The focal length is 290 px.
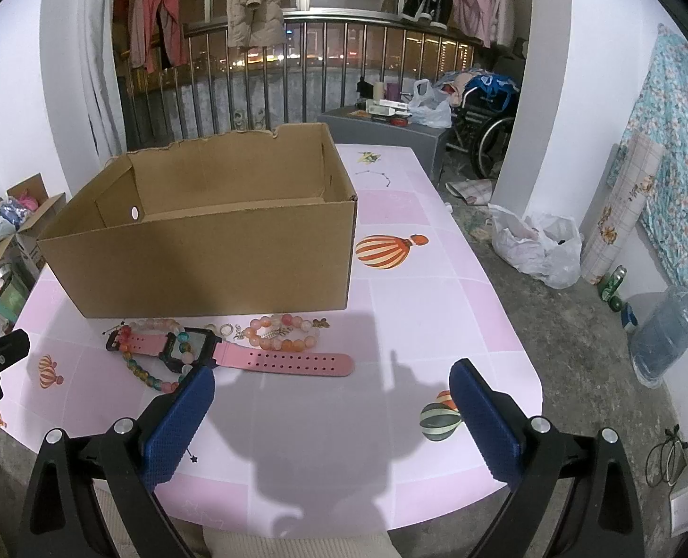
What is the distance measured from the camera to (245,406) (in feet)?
0.641

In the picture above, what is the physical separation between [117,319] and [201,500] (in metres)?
0.207

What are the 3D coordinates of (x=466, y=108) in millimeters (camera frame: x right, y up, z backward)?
(712, 975, -1340)

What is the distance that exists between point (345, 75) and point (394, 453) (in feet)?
7.863

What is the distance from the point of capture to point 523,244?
3.307 feet

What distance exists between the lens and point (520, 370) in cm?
22.5

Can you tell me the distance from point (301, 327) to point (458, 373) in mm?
168

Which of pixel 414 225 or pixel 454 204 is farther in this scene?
pixel 454 204

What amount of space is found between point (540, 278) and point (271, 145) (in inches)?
46.62

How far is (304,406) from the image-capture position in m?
0.200

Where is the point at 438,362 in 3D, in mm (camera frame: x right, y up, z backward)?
(82, -71, -233)

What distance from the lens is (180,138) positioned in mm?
1999

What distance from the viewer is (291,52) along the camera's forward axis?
167.9 centimetres

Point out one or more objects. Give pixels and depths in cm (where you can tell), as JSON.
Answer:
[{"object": "peach bead bracelet", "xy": [286, 334]}, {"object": "tabletop", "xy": [428, 312], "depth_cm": 27.2}, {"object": "paler bead strand", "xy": [156, 324]}, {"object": "pink watch", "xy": [239, 351], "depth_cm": 22.7}, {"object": "box", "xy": [220, 260], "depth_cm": 20.4}]

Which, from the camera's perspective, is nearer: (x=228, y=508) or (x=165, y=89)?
(x=228, y=508)

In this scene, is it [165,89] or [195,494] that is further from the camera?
[165,89]

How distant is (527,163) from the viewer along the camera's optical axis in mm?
1045

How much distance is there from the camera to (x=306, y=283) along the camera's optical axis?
23.5cm
